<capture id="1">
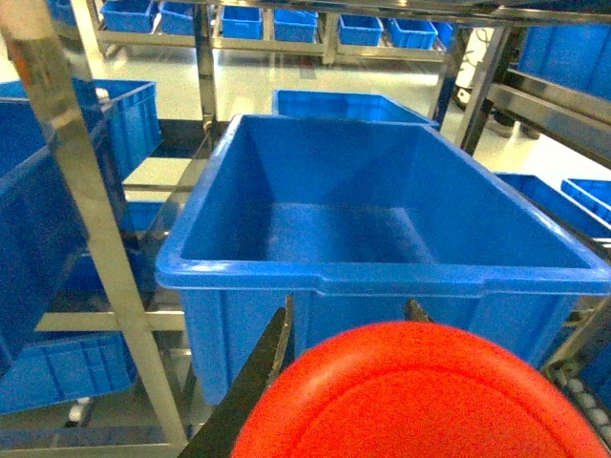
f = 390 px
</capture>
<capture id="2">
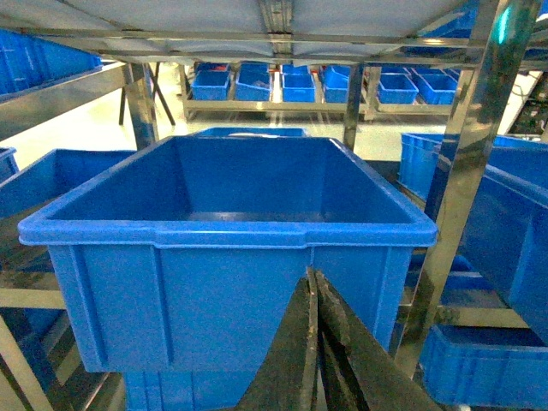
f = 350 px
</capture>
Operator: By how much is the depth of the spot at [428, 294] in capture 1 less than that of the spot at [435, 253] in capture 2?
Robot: 16.2 cm
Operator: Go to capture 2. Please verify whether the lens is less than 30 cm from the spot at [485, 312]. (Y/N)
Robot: N
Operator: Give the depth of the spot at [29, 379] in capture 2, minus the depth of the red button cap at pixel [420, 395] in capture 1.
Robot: 54.1 cm
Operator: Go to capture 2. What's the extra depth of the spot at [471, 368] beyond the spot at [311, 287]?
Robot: approx. 67.2 cm
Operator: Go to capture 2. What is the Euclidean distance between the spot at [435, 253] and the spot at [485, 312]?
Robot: approx. 13.2 cm
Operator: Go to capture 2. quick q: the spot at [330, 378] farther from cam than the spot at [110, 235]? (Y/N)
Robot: N
